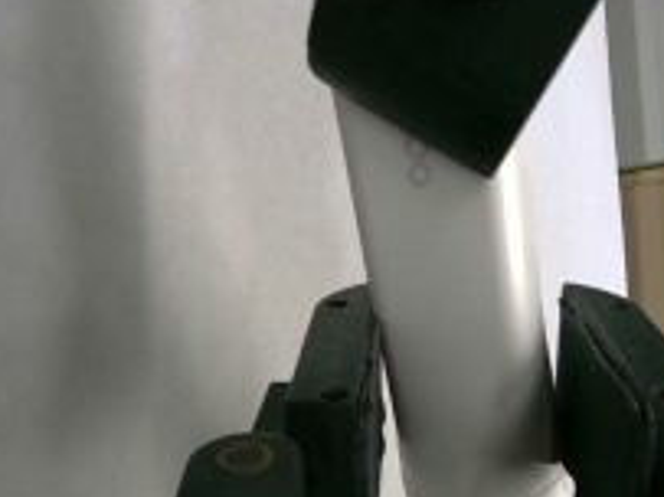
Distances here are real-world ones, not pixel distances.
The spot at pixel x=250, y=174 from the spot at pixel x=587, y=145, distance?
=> 29.1 centimetres.
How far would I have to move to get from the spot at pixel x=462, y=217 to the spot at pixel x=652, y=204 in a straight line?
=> 146.7 centimetres.
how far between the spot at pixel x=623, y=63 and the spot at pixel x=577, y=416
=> 153.0 centimetres.
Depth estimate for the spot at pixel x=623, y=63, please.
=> 144.3 centimetres.
